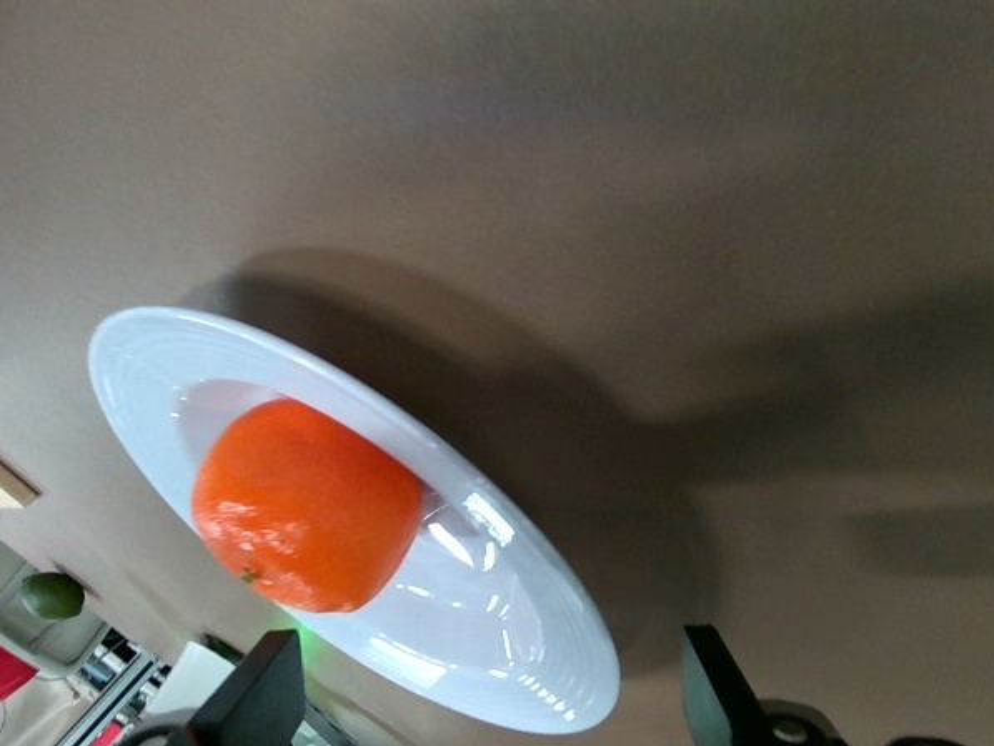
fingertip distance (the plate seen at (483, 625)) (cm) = 10.5
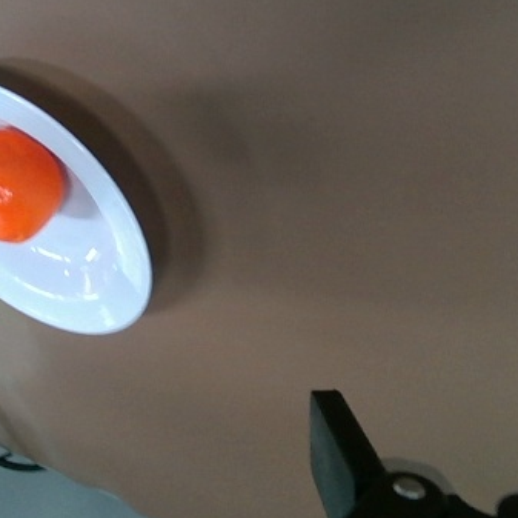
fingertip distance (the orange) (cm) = 22.8
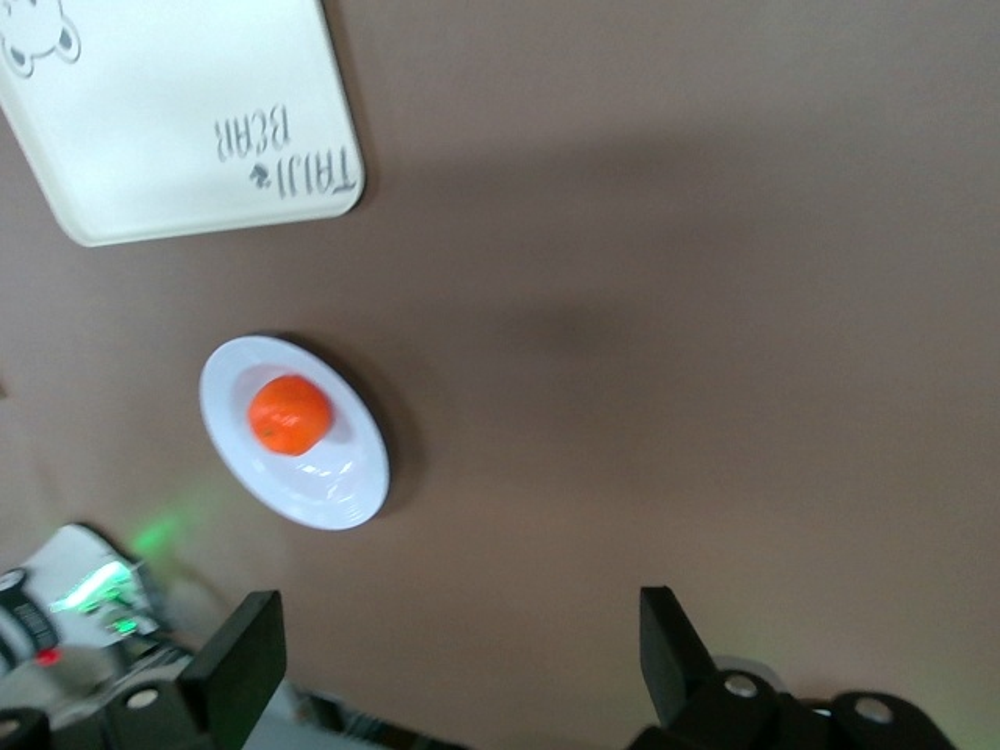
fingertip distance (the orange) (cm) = 42.3
